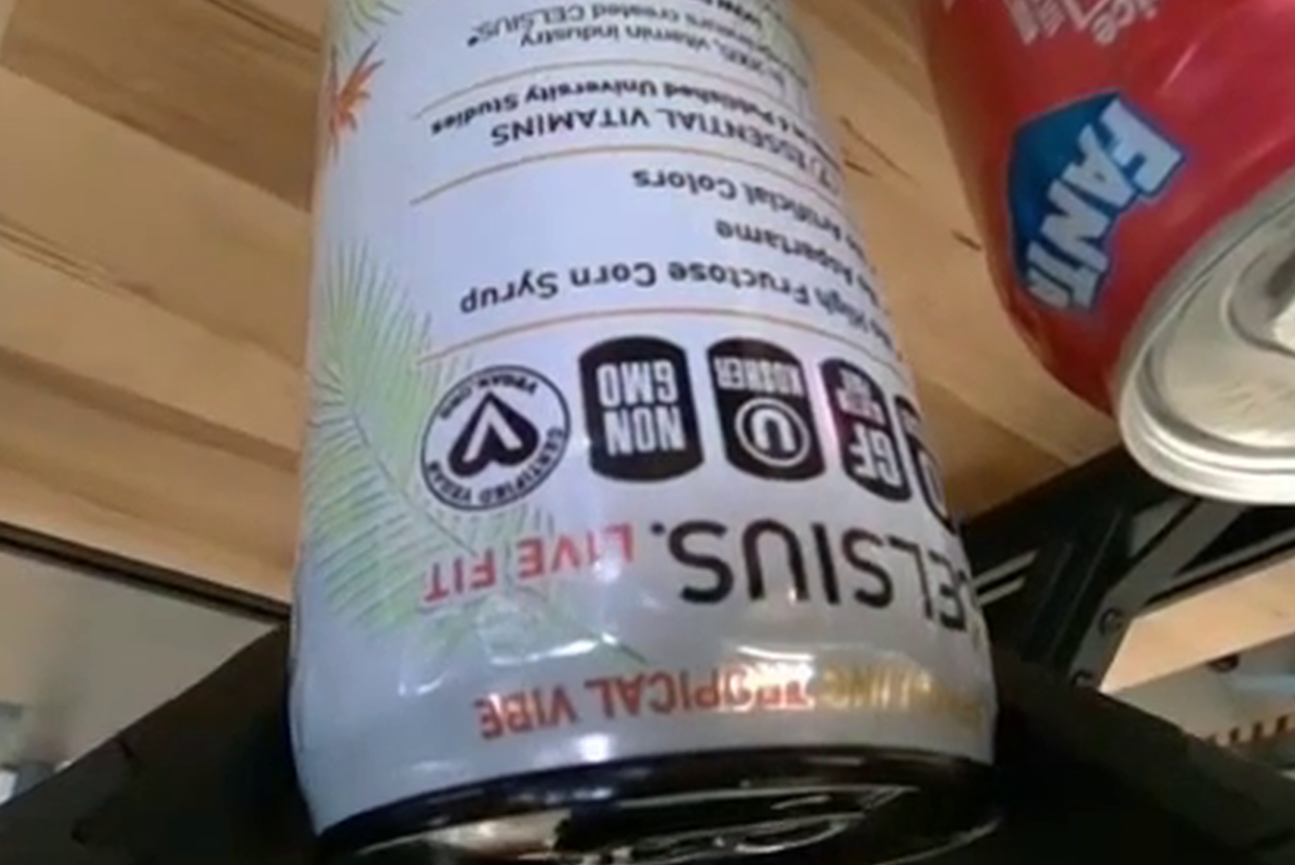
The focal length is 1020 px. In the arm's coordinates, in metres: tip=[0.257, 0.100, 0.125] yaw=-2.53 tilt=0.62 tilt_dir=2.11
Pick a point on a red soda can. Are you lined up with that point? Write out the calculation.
Red soda can: at (1271, 198)
Spot straight below the gripper: (637, 652)
Offset right in the image: about 0.043 m
Offset up in the image: about 0.051 m
Image right, in the arm's axes = (cos(yaw), sin(yaw)) = (cos(-2.53), sin(-2.53)) = (-0.819, -0.574)
Image up, in the arm's axes = (-sin(yaw), cos(yaw)) = (0.574, -0.819)
Move = offset right * image right + offset up * image up = 0.043 * (-0.819, -0.574) + 0.051 * (0.574, -0.819) = (-0.006, -0.066) m
Goal = tip + move = (0.257, 0.100) + (-0.006, -0.066) = (0.251, 0.034) m
Distance to move = sqrt((-0.006)^2 + (-0.066)^2) = 0.066 m
Lined up (within 0.02 m)? 0.066 >= 0.02, so no
